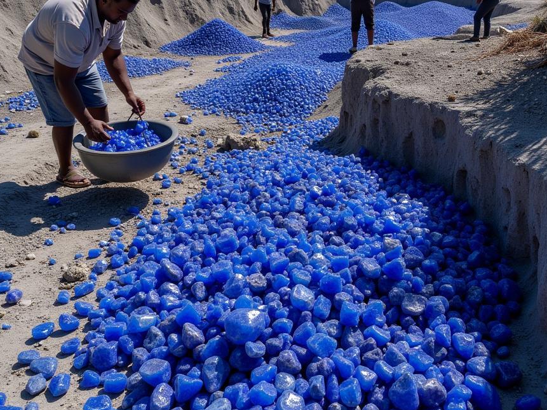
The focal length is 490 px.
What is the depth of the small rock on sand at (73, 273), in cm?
307.2
